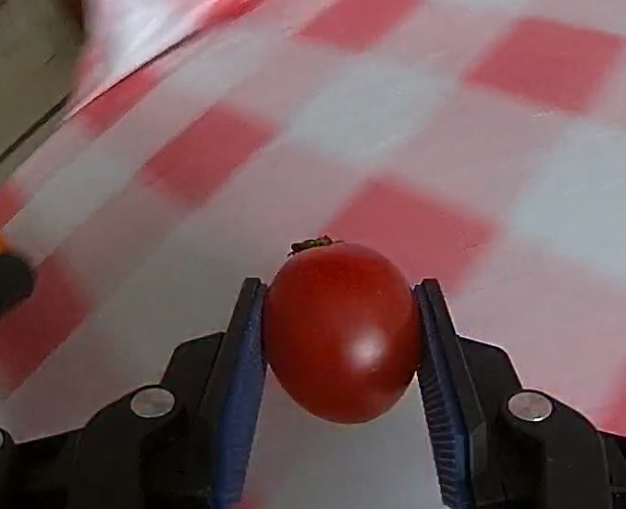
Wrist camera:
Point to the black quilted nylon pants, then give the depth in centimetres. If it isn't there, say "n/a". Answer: n/a
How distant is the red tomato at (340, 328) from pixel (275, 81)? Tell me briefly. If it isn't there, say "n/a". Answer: Straight line: 19.8 centimetres.
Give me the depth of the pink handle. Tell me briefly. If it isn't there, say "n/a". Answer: n/a
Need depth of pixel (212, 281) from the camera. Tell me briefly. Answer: Somewhere near 20.9 centimetres.
